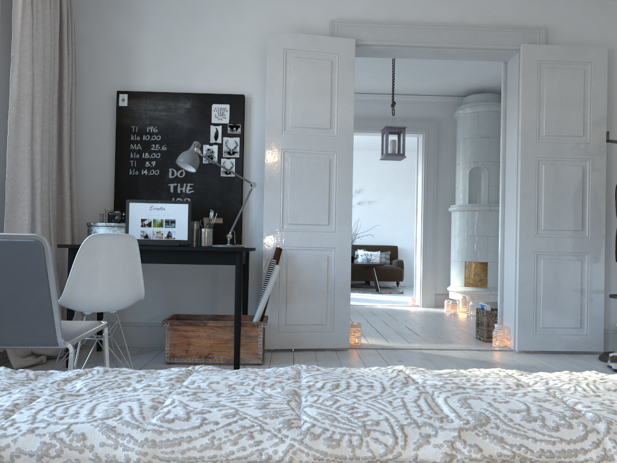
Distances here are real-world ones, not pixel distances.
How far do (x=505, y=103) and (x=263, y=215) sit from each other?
2236mm

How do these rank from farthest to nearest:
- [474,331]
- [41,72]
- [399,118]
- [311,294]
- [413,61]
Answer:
1. [399,118]
2. [413,61]
3. [474,331]
4. [311,294]
5. [41,72]

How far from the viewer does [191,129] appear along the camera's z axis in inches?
158

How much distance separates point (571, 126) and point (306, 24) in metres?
2.17

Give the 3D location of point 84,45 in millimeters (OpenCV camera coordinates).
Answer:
(-1690, -1478, 4034)

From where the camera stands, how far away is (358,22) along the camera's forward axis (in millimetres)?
4063

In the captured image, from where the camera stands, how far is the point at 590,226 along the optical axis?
160 inches

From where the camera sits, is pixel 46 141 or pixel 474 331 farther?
pixel 474 331

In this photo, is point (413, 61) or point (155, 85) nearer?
point (155, 85)

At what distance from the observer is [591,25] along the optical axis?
4.17 meters

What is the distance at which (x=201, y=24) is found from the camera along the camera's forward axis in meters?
4.06

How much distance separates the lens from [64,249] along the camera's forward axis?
369 centimetres

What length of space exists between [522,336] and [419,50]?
7.62 feet

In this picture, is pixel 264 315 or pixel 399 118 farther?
pixel 399 118

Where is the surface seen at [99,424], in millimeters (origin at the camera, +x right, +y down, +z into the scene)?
(-198, 174, 506)

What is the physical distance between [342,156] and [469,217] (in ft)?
10.4

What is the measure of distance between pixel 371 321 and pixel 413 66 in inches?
113

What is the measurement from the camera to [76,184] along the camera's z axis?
3.89 m

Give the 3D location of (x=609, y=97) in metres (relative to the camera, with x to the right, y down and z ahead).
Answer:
(2.35, -1.12, 4.17)

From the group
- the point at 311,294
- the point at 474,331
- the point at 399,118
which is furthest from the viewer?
the point at 399,118

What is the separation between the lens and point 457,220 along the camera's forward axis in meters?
6.76

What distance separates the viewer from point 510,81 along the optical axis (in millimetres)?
4288

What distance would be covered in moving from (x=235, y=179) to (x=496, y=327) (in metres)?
2.34
